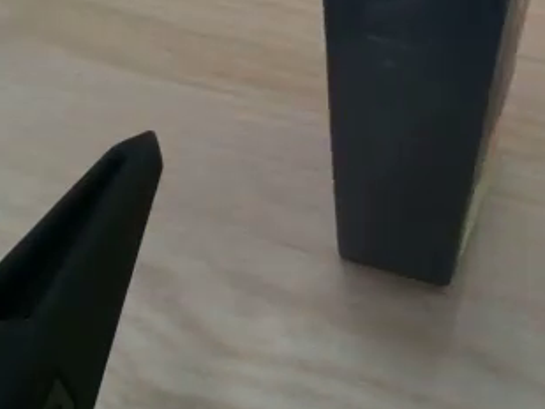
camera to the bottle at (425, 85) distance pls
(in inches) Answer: 4.3 inches
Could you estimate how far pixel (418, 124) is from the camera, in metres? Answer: 0.118 metres
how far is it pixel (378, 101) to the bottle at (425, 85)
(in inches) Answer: 0.4 inches
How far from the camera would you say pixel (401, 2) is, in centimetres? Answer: 9.8 centimetres
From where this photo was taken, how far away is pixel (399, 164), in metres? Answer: 0.129 metres
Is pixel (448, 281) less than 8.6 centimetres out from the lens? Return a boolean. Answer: false
